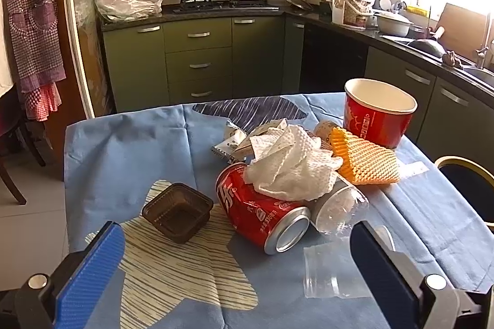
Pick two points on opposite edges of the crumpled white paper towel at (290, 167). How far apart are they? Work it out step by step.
Real size ≈ 8.2 cm
Opposite edges: (281, 200), (303, 128)
Size in pixels = sqrt((303 - 281)^2 + (200 - 128)^2) = 75 px
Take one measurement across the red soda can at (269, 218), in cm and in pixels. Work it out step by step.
Real size ≈ 11.6 cm
Opposite edges: (216, 182), (299, 239)
Size in pixels = sqrt((299 - 216)^2 + (239 - 182)^2) = 101 px
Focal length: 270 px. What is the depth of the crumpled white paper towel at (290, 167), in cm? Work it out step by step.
Depth = focal length * real size / size in pixels = 270 * 8.2 / 75 = 29.5 cm
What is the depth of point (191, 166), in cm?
42.5
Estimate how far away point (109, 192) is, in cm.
37.1
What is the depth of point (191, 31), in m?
1.69
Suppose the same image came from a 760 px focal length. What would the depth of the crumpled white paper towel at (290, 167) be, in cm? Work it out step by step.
Depth = focal length * real size / size in pixels = 760 * 8.2 / 75 = 83.1 cm
